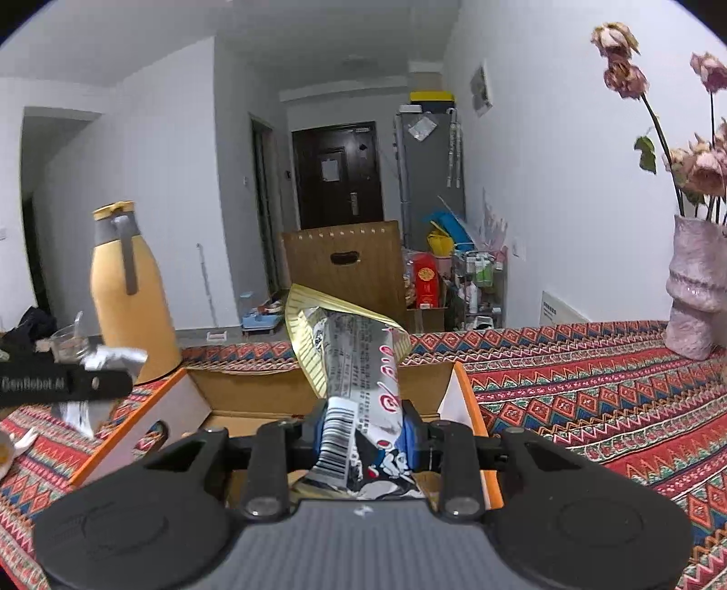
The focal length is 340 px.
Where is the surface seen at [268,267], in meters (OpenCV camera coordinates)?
(-1.047, -0.651, 3.555)

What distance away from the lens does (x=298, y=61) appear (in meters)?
2.930

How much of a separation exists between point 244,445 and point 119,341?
527 millimetres

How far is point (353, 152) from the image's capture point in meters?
4.186

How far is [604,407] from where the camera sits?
0.328 meters

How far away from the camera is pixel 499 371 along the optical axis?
447 millimetres

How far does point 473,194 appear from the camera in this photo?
7.921 ft

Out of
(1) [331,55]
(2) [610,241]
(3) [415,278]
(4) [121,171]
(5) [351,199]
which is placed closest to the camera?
(2) [610,241]

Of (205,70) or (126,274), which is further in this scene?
(205,70)

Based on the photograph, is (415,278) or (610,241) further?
(415,278)

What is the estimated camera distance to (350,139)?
4112 mm

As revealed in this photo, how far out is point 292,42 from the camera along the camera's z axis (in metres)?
2.440

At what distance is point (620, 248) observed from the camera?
76.1 centimetres

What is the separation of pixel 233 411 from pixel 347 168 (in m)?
4.513

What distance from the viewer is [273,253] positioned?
3.672m

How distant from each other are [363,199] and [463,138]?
7.172 feet

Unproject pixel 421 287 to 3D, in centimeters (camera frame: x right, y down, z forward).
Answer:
(30.5, -21.8, 179.1)

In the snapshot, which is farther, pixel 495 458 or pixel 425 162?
pixel 425 162

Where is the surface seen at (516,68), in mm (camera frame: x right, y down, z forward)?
(724, -1239, 1140)

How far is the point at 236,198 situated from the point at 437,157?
1798 mm

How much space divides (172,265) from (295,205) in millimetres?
2270

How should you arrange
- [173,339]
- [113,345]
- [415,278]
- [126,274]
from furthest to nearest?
1. [415,278]
2. [173,339]
3. [113,345]
4. [126,274]

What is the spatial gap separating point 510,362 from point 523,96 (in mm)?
1429
